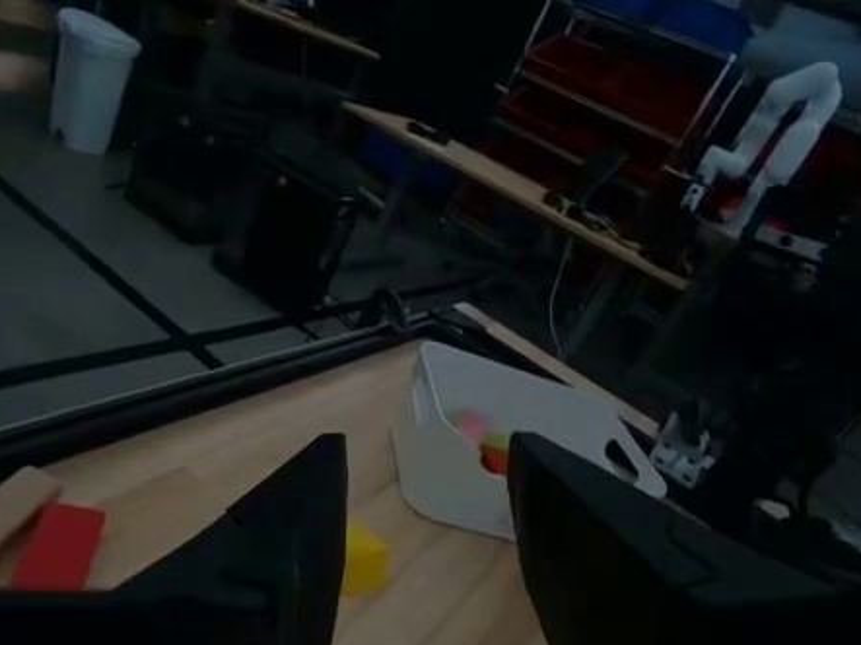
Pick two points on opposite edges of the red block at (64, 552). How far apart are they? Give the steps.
True span ≈ 3.1 cm
Endpoints: (29, 540), (90, 561)
Apparent span = √((90 - 29)² + (561 - 540)²) = 65 px
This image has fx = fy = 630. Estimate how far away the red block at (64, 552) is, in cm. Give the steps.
Distance = focal length · true span / apparent span = 630 · 3.1 / 65 = 30.0 cm
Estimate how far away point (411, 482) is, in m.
0.474
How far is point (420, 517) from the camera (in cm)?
46.8
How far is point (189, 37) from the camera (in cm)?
351.0
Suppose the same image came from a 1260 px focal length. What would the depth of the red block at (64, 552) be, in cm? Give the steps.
Distance = focal length · true span / apparent span = 1260 · 3.1 / 65 = 60.1 cm
